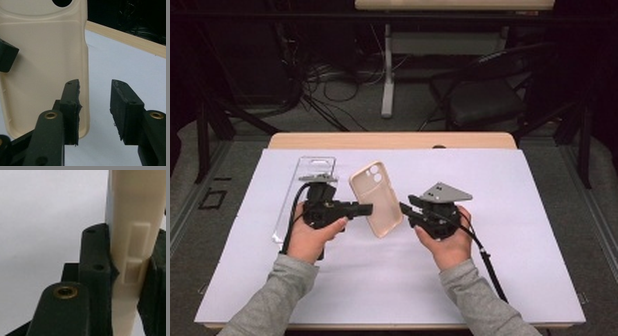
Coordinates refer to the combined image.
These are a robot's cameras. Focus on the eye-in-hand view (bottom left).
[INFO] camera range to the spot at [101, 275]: 8.3 centimetres.
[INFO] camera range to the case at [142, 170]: 6.6 centimetres.
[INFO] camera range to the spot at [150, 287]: 8.8 centimetres.
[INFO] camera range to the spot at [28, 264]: 24.6 centimetres.
